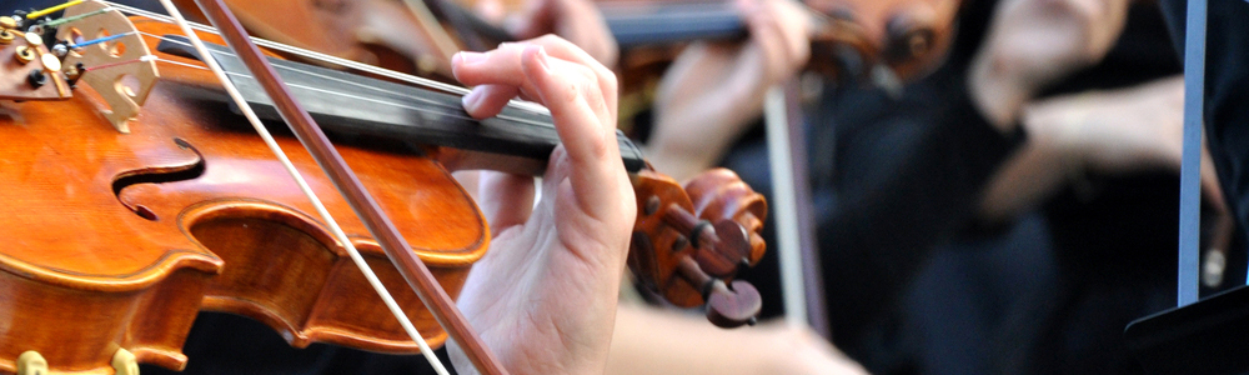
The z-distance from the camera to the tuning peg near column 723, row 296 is 84.2 centimetres.
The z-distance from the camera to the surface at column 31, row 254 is 60.7 centimetres.
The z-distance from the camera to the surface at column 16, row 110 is 67.6 centimetres.
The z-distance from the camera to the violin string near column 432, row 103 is 81.0 centimetres.
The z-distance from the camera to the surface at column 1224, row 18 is 80.3 centimetres.
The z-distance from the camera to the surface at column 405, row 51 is 109.7 centimetres.
